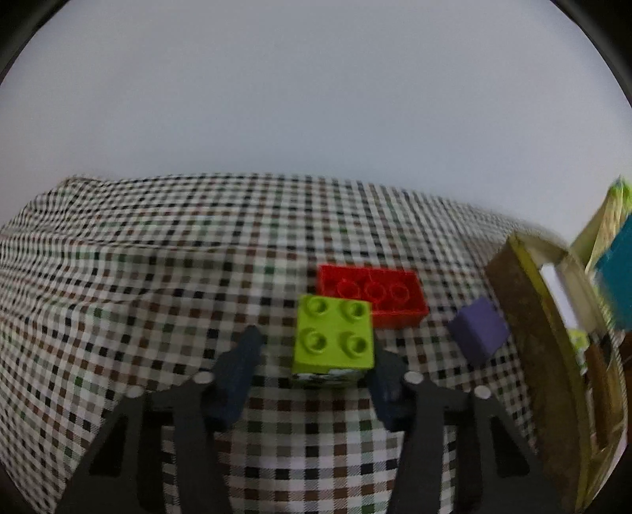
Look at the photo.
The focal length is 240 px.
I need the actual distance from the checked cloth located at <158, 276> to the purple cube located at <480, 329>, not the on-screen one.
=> Estimated: 193 millimetres.
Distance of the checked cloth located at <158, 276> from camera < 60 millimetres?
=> No.
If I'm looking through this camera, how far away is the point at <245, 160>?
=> I'd say 216 millimetres.
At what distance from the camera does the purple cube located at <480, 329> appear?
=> Estimated at 114 millimetres.
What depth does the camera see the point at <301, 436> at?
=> It's 85 millimetres away.
